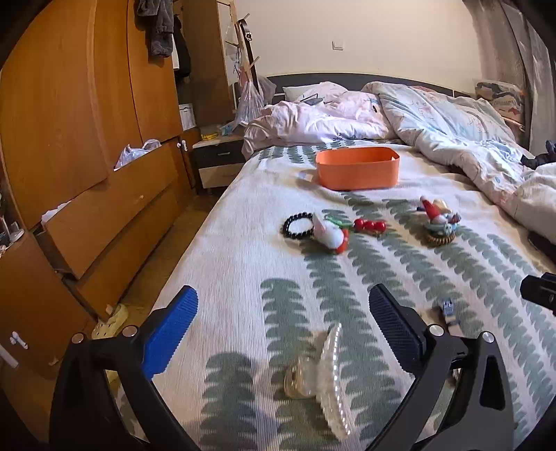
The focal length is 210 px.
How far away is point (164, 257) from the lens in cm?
101.5

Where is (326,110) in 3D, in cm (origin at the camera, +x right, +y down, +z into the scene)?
(23.6, -57.7, 94.7)

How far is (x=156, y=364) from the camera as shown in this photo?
0.06 meters

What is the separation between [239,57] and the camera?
1050 millimetres

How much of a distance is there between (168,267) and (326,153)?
34.94 inches

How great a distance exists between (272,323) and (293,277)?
0.07 meters

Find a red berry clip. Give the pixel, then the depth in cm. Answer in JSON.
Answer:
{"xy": [368, 226], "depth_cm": 32.6}

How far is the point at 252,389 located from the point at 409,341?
0.476ft

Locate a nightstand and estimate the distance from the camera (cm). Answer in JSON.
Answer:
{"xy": [215, 162], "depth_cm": 149.0}

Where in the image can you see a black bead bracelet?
[298, 226]

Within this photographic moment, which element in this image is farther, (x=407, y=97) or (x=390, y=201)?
(x=407, y=97)

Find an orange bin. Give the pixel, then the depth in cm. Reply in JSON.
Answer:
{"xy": [358, 168], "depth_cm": 42.1}

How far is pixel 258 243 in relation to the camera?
1.052ft

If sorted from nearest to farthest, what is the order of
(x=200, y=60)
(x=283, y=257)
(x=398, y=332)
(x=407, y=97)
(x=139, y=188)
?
(x=398, y=332), (x=283, y=257), (x=139, y=188), (x=407, y=97), (x=200, y=60)

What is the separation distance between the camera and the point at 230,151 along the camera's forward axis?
4.687 feet

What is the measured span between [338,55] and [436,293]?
181.3 cm

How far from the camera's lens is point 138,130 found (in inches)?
36.70

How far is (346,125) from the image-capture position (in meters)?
0.84

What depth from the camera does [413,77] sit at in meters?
1.23

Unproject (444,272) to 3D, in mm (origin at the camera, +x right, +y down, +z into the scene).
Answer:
(215, 61, 213)

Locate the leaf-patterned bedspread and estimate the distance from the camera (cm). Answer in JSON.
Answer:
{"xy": [243, 263], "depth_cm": 28.6}

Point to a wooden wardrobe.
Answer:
(70, 138)

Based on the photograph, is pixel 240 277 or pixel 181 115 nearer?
pixel 240 277
